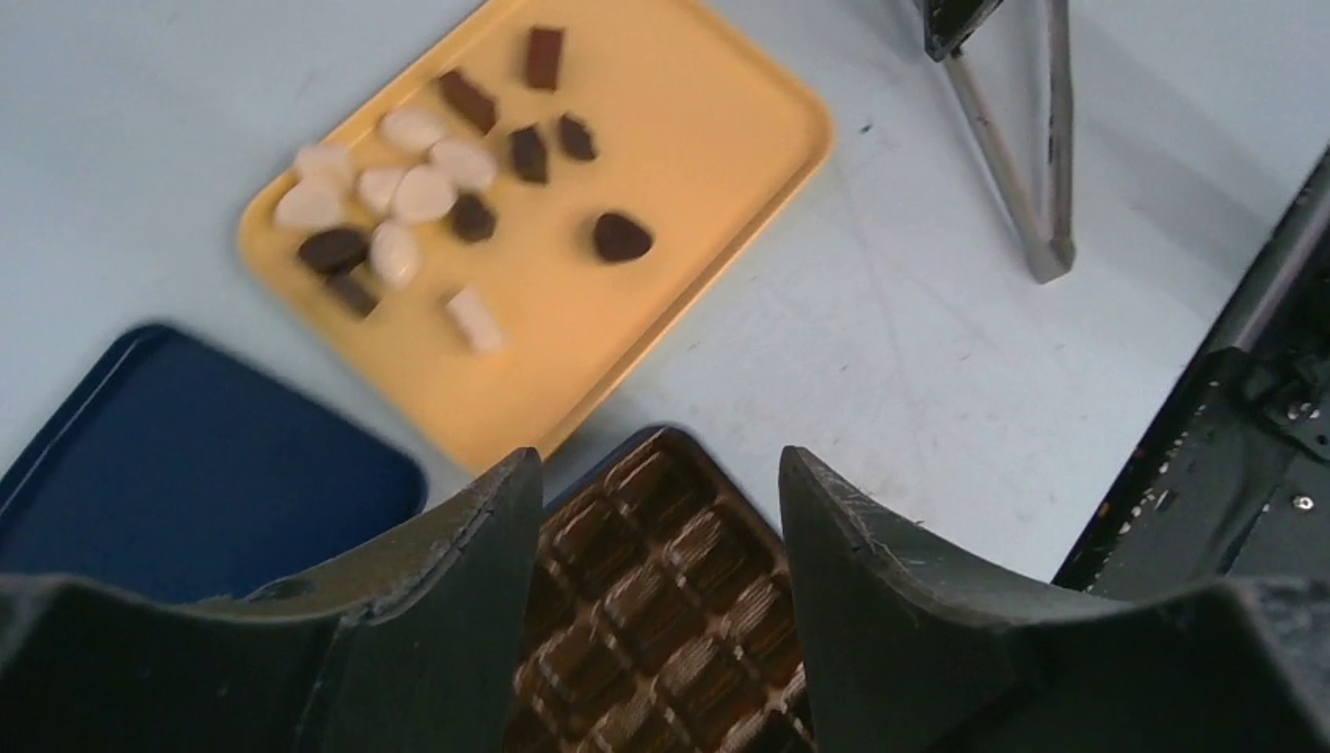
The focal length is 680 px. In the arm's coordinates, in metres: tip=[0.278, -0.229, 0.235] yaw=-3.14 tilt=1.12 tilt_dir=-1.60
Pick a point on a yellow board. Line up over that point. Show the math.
Yellow board: at (712, 129)
Going straight down, the gripper lands at: (635, 504)
Offset right in the image ≈ 0.046 m
Offset up in the image ≈ 0.232 m
Image right, in the arm's axes = (cos(yaw), sin(yaw)) = (cos(-3.14), sin(-3.14)) = (-1.000, -0.002)
Image up, in the arm's axes = (-sin(yaw), cos(yaw)) = (0.002, -1.000)
Move = offset right × image right + offset up × image up = 0.046 × (-1.000, -0.002) + 0.232 × (0.002, -1.000) = (-0.046, -0.232) m
Goal = tip + move = (0.278, -0.229) + (-0.046, -0.232) = (0.232, -0.461) m
Length of the move = √((-0.046)² + (-0.232)²) = 0.237 m
Lined up before the move (within 0.02 m)? 0.237 ≥ 0.02, so no
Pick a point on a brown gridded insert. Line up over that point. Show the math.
Brown gridded insert: at (662, 659)
Going straight down, the gripper lands at: (635, 504)
Offset right in the image ≈ 0.014 m
Offset up in the image ≈ -0.073 m
Image right, in the arm's axes = (cos(yaw), sin(yaw)) = (cos(-3.14), sin(-3.14)) = (-1.000, -0.002)
Image up, in the arm's axes = (-sin(yaw), cos(yaw)) = (0.002, -1.000)
Move = offset right × image right + offset up × image up = 0.014 × (-1.000, -0.002) + (-0.073) × (0.002, -1.000) = (-0.014, 0.073) m
Goal = tip + move = (0.278, -0.229) + (-0.014, 0.073) = (0.264, -0.156) m
Length of the move = √((-0.014)² + 0.073²) = 0.074 m
Lined up before the move (within 0.02 m)? 0.074 ≥ 0.02, so no
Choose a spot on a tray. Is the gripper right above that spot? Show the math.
Tray: at (192, 485)
Going straight down, the gripper lands at: (635, 504)
Offset right in the image ≈ -0.231 m
Offset up in the image ≈ 0.009 m
Image right, in the arm's axes = (cos(yaw), sin(yaw)) = (cos(-3.14), sin(-3.14)) = (-1.000, -0.002)
Image up, in the arm's axes = (-sin(yaw), cos(yaw)) = (0.002, -1.000)
Move = offset right × image right + offset up × image up = -0.231 × (-1.000, -0.002) + 0.009 × (0.002, -1.000) = (0.231, -0.009) m
Goal = tip + move = (0.278, -0.229) + (0.231, -0.009) = (0.509, -0.238) m
Length of the move = √(0.231² + (-0.009)²) = 0.231 m
Lined up (within 0.02 m)? 0.231 ≥ 0.02, so no
